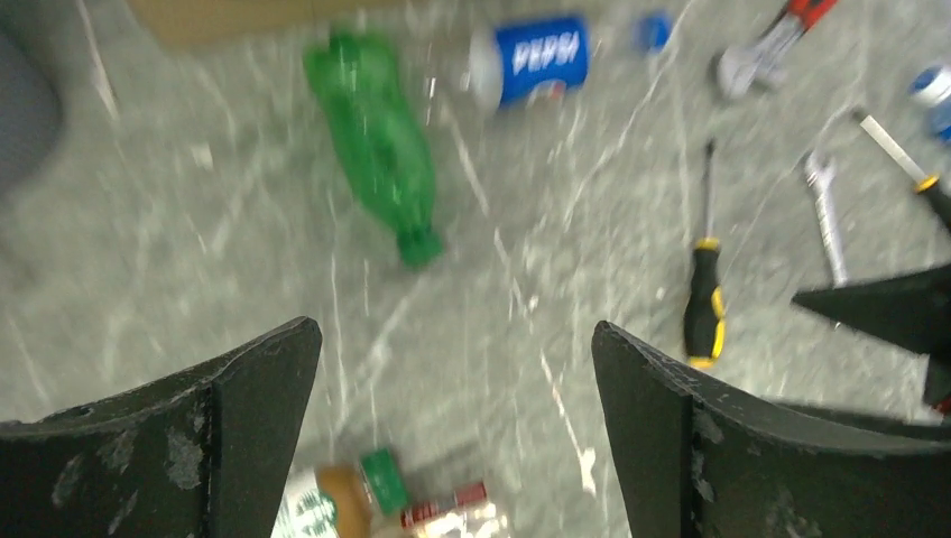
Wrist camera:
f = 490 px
If you average the pixel positions of the translucent green plastic bottle seen at (351, 70) and the blue cap seen at (655, 25), is the result to the left or right of the translucent green plastic bottle seen at (351, 70)?
Answer: right
To move the blue cap seen at (655, 25) toward the frame edge it is already nearest, should the wrist yaw right or left?
Answer: left
Which sideways error, left or right from the camera's view, does the gripper have when the translucent green plastic bottle seen at (351, 70) is the reference?
Answer: right
